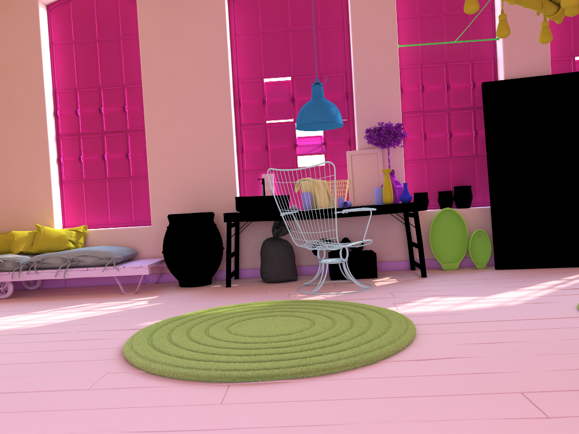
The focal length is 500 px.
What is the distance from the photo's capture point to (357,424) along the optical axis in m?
1.91

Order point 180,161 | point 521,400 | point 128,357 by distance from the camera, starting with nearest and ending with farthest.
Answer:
point 521,400, point 128,357, point 180,161

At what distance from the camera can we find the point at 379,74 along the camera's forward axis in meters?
6.03

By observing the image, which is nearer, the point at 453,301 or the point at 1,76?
the point at 453,301

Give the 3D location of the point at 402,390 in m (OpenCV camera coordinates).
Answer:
(0.51, 0.75, 2.24)

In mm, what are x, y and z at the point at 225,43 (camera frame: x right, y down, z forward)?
(-774, -2180, 6103)

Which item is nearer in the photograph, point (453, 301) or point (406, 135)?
point (453, 301)

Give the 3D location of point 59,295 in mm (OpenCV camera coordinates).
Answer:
(-2597, 819, 5665)

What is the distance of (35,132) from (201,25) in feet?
8.05

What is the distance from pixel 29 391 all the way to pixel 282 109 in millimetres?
4546

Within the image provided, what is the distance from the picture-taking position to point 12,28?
20.4ft

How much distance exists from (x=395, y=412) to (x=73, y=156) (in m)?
5.72

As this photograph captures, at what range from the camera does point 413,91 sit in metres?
6.23

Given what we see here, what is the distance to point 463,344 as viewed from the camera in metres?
2.87

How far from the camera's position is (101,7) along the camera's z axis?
20.9 ft

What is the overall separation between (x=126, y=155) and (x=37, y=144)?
1081mm

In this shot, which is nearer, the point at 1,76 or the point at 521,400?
the point at 521,400

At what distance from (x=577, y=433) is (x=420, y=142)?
486 cm

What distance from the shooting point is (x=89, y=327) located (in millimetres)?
3889

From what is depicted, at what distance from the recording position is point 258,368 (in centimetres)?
251

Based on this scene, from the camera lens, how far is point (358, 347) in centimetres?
280

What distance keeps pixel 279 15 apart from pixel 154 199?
110 inches

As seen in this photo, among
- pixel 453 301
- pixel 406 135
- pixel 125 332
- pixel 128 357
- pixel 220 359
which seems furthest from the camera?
pixel 406 135
